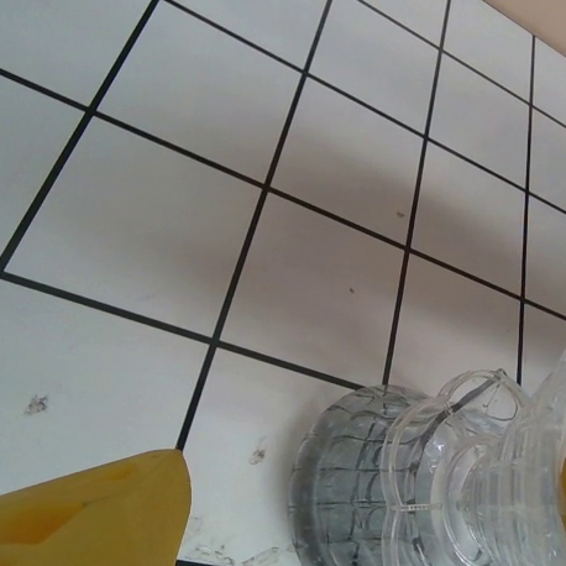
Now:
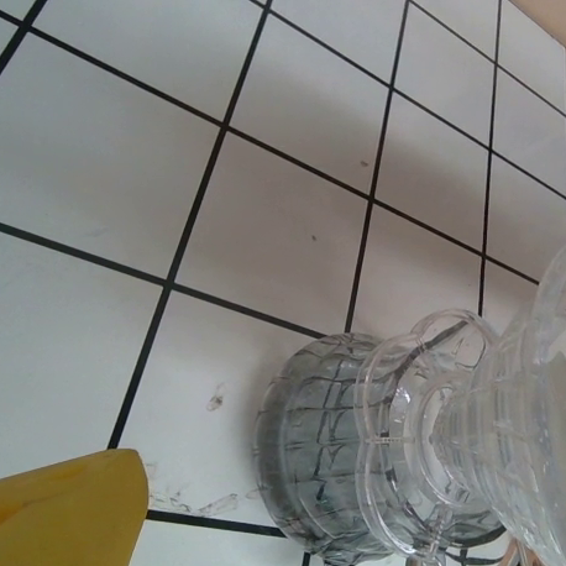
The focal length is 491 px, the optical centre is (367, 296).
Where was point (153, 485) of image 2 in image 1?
[200, 538]
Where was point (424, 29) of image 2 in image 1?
[457, 77]
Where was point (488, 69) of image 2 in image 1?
[523, 111]
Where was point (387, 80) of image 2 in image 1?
[421, 131]
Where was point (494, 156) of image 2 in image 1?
[531, 197]
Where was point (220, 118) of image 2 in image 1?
[262, 180]
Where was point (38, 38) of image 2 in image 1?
[102, 121]
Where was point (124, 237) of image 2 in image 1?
[173, 299]
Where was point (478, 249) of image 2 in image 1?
[517, 293]
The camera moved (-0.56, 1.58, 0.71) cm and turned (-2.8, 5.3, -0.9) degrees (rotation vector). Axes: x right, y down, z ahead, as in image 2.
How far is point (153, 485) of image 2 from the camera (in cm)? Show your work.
In image 1: (200, 538)
Lens distortion: small
With the camera's turn undone = (200, 538) rotated by (2.8, -5.3, 0.9) degrees = (148, 514)
Parallax in y = 514 - 485 = 29 px
Pixels from centre = 514 - 296 = 218 px
Depth = (focal length · move down - pixels from centre · move ahead) / parallax = (491 · 1.58 - 218 · 0.71) / 29 = (775.78 - 154.78) / 29 = 621 / 29 = 21.4 cm
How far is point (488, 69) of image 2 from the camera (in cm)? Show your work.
In image 1: (523, 111)
Lens distortion: small
With the camera's turn undone = (523, 111) rotated by (2.8, -5.3, 0.9) degrees = (480, 90)
Parallax in y = 90 - 69 = 21 px
Pixels from centre = 90 - 296 = -206 px
Depth = (focal length · move down - pixels from centre · move ahead) / parallax = (491 · 1.58 - (-206) · 0.71) / 21 = (775.78 - (-146.26)) / 21 = 922.04 / 21 = 43.9 cm
